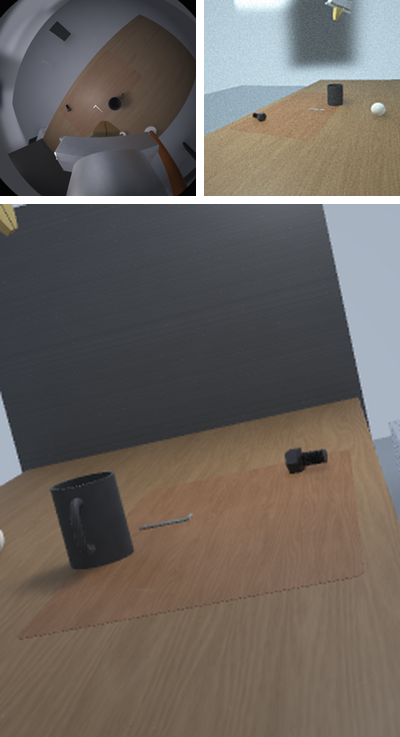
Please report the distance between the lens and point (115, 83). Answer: 48.1 centimetres
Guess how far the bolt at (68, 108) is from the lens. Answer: 56.8 centimetres
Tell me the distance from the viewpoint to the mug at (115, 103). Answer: 48.3 centimetres
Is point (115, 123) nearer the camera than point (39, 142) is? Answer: yes
